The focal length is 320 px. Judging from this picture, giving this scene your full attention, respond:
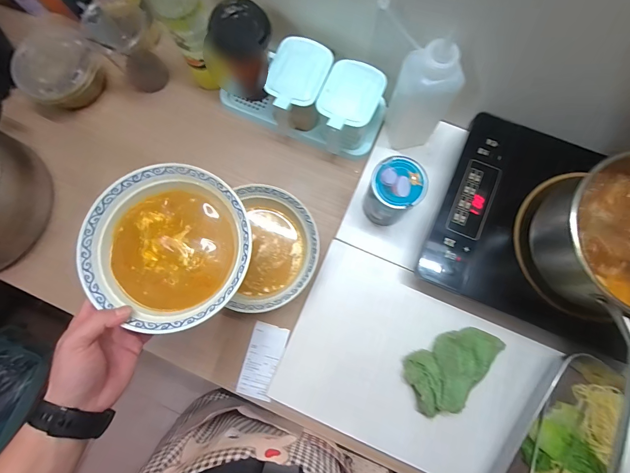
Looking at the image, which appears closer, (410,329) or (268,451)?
(268,451)

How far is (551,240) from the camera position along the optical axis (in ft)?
1.411

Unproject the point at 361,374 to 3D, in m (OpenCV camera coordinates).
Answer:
(0.073, 0.216, 0.502)

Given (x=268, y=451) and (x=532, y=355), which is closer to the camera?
(x=268, y=451)

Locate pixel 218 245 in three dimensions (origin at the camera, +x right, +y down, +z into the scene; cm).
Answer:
(-11.5, 1.1, 38.5)

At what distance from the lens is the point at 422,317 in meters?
0.501

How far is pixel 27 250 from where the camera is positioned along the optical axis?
1.783ft

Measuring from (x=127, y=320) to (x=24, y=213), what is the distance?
12.96 inches

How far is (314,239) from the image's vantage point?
1.545ft

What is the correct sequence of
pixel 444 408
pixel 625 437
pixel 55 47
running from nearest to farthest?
pixel 625 437 < pixel 444 408 < pixel 55 47

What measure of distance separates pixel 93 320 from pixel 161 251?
9.6cm

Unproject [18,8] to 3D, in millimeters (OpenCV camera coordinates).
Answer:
(-594, -455, 643)

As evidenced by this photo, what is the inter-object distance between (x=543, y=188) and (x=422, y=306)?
243mm

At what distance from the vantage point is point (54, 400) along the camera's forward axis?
29.9 centimetres

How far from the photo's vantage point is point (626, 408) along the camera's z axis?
31.7 cm

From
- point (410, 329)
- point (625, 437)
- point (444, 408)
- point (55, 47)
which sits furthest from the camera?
point (55, 47)

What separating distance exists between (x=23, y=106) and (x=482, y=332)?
899 millimetres

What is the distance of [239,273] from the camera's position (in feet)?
1.154

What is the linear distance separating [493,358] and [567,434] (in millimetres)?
131

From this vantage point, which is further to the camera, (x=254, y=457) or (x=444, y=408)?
(x=444, y=408)

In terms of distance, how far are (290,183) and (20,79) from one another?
0.460m

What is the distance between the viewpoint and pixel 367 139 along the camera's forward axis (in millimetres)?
557

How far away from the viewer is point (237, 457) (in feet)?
1.147
